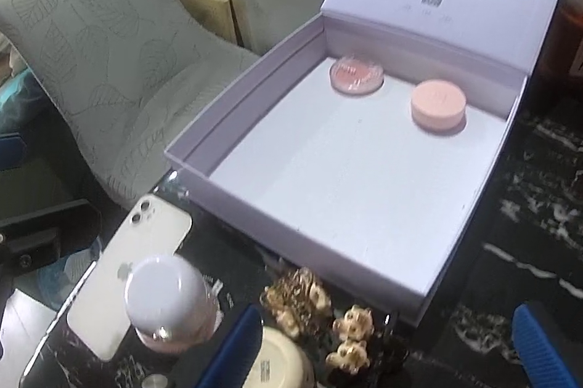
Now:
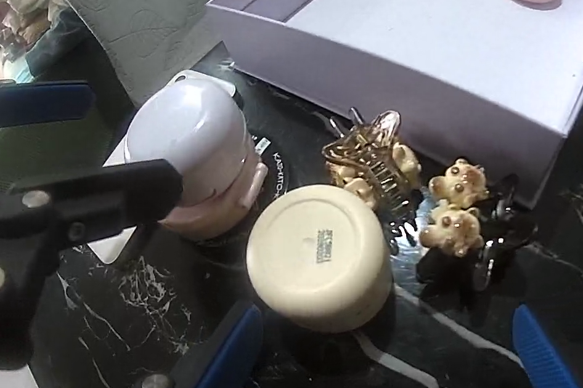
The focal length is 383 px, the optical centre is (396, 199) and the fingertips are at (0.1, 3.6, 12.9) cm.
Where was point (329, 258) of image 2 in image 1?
[268, 379]
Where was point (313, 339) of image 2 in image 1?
out of view
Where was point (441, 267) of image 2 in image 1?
[345, 376]
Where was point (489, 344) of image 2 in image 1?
out of view
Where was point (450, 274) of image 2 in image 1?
[352, 381]
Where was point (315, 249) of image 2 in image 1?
[259, 373]
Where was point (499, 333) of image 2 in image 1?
out of view
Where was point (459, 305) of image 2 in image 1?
out of view
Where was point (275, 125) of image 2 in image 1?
[225, 256]
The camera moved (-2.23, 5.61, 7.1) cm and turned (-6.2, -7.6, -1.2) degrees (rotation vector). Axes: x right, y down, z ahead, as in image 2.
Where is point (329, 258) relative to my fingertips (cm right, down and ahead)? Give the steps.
Same point in image 1: (268, 379)
Lens distortion: too large to triangulate
Estimated depth ≈ 13.4 cm
Right of the camera = (x - centre x) × depth / focal length = (329 - 396) × 13.4 / 383 = -2.3 cm
Down from the camera = (y - centre y) × depth / focal length = (258 - 199) × 13.4 / 383 = 2.1 cm
From the fingertips = (right, down, depth) - fingertips = (-2.3, 2.1, 13.4) - (0.1, 3.6, 12.9) = (-2.4, -1.5, 0.5) cm
If I closed now, would that point be between the fingertips? maybe
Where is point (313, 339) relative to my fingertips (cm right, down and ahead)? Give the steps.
Same point in image 1: out of view, so can't triangulate
Estimated depth ≈ 16.8 cm
Right of the camera ≈ -3.9 cm
Down from the camera ≈ 6.5 cm
From the fingertips = (right, down, depth) - fingertips = (-3.9, 6.5, 16.8) - (0.1, 3.6, 12.9) = (-4.0, 2.9, 3.9) cm
If I closed now, would that point be between the fingertips? no
